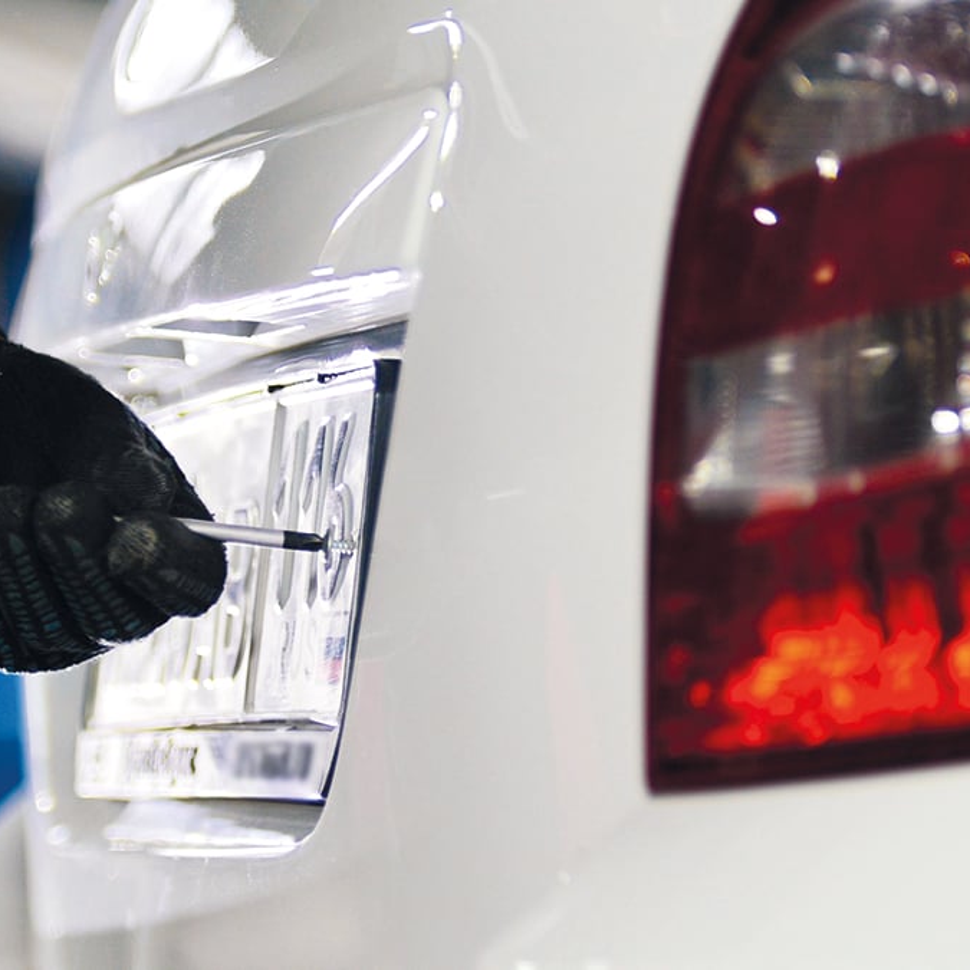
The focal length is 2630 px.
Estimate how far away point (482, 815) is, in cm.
64.7
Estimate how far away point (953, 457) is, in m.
0.61
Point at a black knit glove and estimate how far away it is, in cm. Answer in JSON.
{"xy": [35, 515], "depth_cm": 78.4}
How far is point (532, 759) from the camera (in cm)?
63.9
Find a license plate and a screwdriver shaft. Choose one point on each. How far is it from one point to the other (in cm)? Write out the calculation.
License plate: pixel (266, 611), depth ≈ 81.1 cm
Screwdriver shaft: pixel (196, 526), depth ≈ 77.8 cm
Gap across the image ≈ 3.2 cm
Depth gap = 81.1 − 77.8 = 3.3 cm
Distance = √(gap across the image² + depth gap²) = √(3.2² + 3.3²) = 4.6 cm
